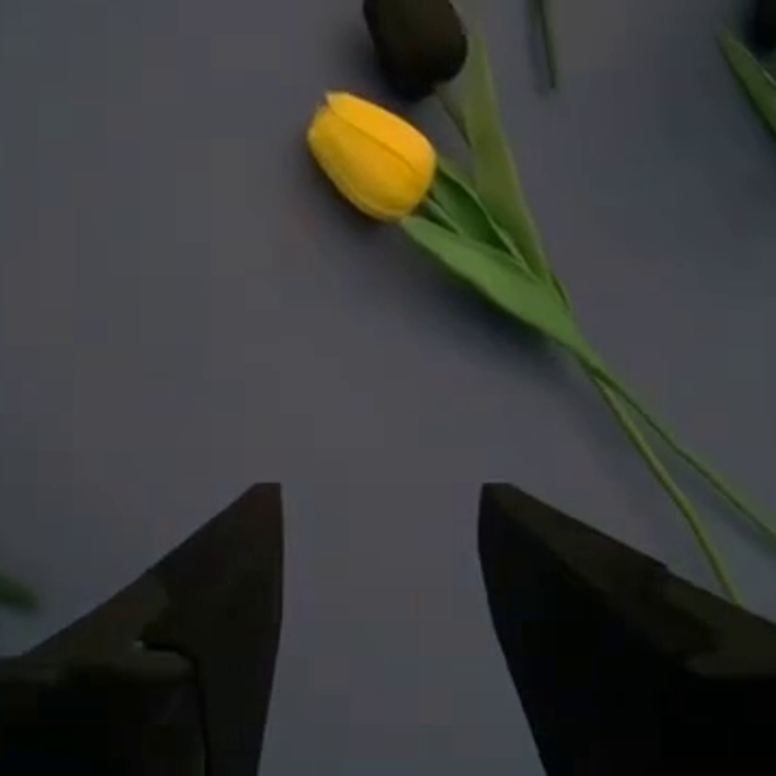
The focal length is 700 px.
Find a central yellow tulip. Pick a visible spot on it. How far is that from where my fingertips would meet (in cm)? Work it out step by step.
Where the fingertips would meet: pixel (384, 516), depth ≈ 11.0 cm
Central yellow tulip: pixel (376, 158), depth ≈ 23.7 cm
Ahead = object depth − fingertip depth = 23.7 − 11.0 = 12.7 cm
Right of the fingertips ≈ 0.9 cm
Down from the fingertips ≈ -9.9 cm
Total distance = √(ahead² + right² + down²) = √(12.7² + 0.9² + (-9.9)²) = 16.1 cm
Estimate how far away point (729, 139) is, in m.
0.42
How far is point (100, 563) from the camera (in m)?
0.18
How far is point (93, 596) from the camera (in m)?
0.17
